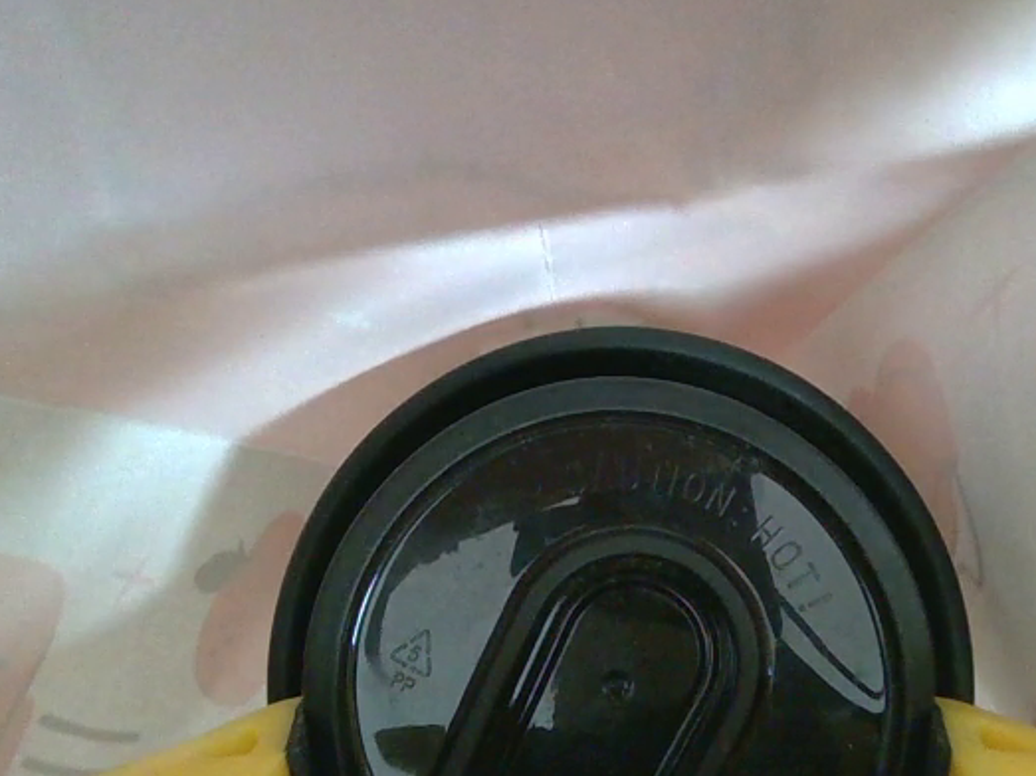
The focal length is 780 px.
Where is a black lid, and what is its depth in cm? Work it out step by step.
Position in the image: (621, 636)
Edge pixels: (273, 633), (965, 628)
Apparent size = √((965 - 273)² + (633 - 628)²) = 692 px
Actual size ≈ 8.4 cm
Depth = focal length × actual size / apparent size = 780 × 8.4 / 692 = 9.5 cm
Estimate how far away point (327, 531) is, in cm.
9.5
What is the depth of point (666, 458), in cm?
9.3
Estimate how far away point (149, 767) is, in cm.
7.6
